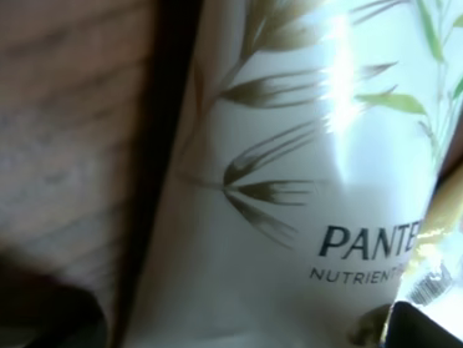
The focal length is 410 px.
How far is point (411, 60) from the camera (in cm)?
6.9
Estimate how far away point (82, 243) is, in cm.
8.5
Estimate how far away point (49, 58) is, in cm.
6.1
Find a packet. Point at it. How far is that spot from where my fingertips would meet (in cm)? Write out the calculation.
Where the fingertips would meet: pixel (232, 324), depth ≈ 9.5 cm
Packet: pixel (342, 36), depth ≈ 6.3 cm
Forward = object depth − fingertip depth = 6.3 − 9.5 = -3.2 cm
Right of the fingertips ≈ 1.7 cm
Down from the fingertips ≈ -5.6 cm
Distance = √(forward² + right² + down²) = √((-3.2)² + 1.7² + (-5.6)²) = 6.7 cm
